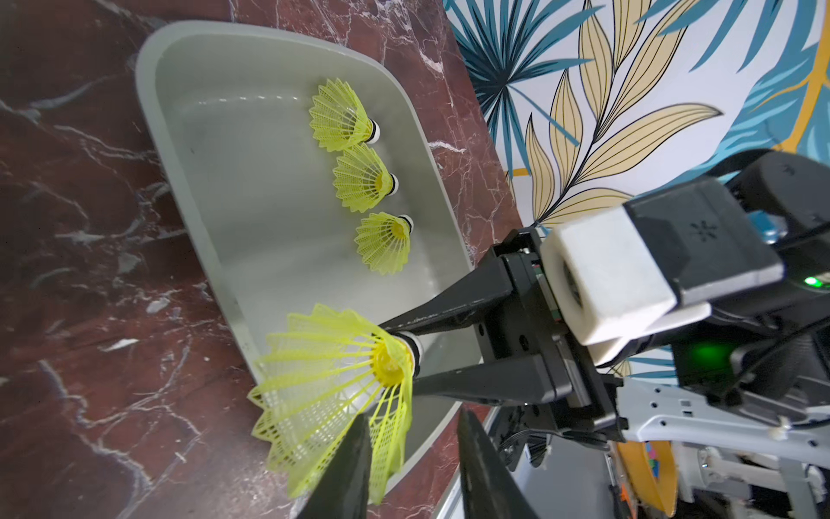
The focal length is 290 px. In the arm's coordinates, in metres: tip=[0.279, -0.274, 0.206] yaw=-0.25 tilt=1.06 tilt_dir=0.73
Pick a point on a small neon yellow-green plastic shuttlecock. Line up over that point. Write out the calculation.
Small neon yellow-green plastic shuttlecock: pixel (344, 126)
Where the gripper would land: (239, 391)
Gap right in the image ≈ 0.053 m
Gap up in the image ≈ 0.251 m
Image right, in the arm's axes = (cos(yaw), sin(yaw)) = (cos(-0.25), sin(-0.25)) = (0.969, -0.247)
Image up, in the arm's axes = (-sin(yaw), cos(yaw)) = (0.247, 0.969)
Move = gap right × image right + gap up × image up = 0.053 × (0.969, -0.247) + 0.251 × (0.247, 0.969) = (0.113, 0.230) m
Target = tip + move = (0.279, -0.274) + (0.113, 0.230) = (0.392, -0.044) m
Length of the move = √(0.113² + 0.230²) = 0.256 m
Lined up before moving (within 0.02 m)? 0.256 ≥ 0.02, so no
